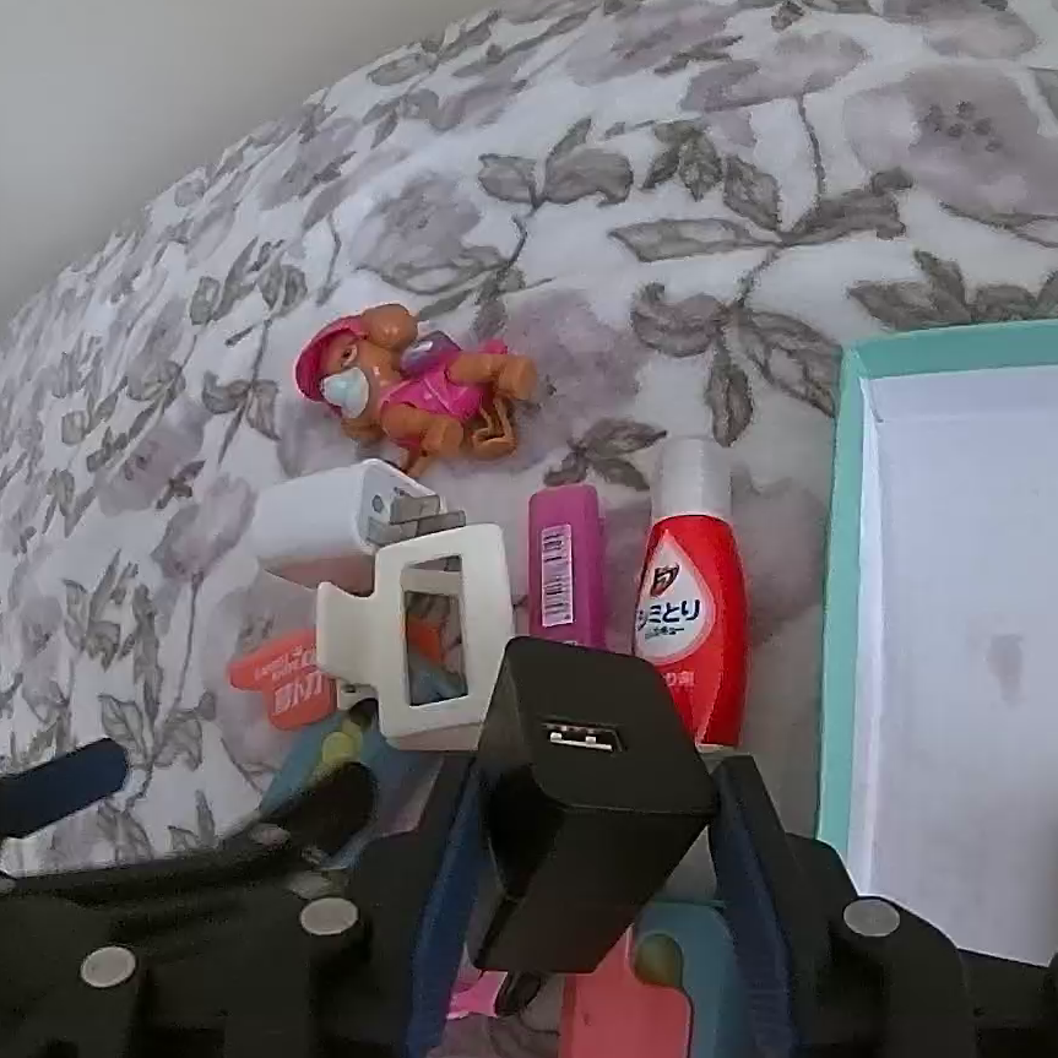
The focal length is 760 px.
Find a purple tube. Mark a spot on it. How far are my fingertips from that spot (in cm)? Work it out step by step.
Where the fingertips would meet: at (596, 783), depth ≈ 12.9 cm
Purple tube: at (565, 516), depth ≈ 19.5 cm
Forward = object depth - fingertip depth = 19.5 - 12.9 = 6.6 cm
Right of the fingertips ≈ -0.7 cm
Down from the fingertips ≈ -5.2 cm
Total distance = √(forward² + right² + down²) = √(6.6² + (-0.7)² + (-5.2)²) = 8.4 cm
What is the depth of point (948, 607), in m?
0.151
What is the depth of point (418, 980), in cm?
7.1
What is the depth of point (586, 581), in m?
0.188
